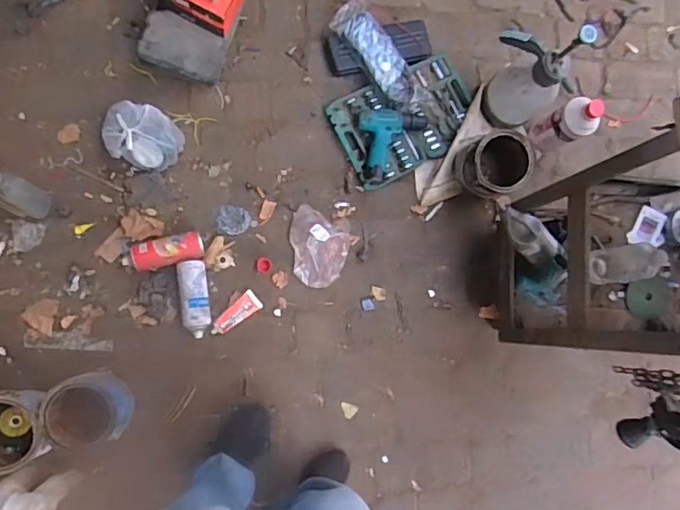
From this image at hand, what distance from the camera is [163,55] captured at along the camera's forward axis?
1.279m

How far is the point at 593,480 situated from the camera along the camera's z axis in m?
1.382

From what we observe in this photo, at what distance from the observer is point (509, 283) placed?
1.270m

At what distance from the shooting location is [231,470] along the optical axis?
3.624 ft

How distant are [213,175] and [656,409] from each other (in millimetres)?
1096

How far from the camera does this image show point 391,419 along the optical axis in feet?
4.409

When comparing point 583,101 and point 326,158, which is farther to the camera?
point 326,158

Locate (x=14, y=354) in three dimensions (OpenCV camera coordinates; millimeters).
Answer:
(-754, 234, 1252)

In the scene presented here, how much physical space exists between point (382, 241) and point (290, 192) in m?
0.262

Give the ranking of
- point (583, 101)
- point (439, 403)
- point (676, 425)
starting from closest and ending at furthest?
point (676, 425) < point (583, 101) < point (439, 403)

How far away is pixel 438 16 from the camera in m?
1.436

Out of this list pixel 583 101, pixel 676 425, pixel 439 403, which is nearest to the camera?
pixel 676 425

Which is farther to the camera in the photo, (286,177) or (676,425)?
(286,177)

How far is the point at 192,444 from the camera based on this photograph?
50.40 inches

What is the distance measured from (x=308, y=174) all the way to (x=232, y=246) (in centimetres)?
26.5

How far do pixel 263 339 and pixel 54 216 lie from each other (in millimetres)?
571

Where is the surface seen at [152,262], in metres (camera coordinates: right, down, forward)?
(-0.439, 0.021, 1.268)

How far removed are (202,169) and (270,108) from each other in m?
0.230

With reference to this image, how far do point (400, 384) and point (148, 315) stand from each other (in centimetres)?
65.0

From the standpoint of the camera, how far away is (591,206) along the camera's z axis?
1.027 meters

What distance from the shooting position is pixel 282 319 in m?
1.334

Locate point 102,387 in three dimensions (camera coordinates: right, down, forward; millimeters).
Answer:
(-502, 282, 1130)
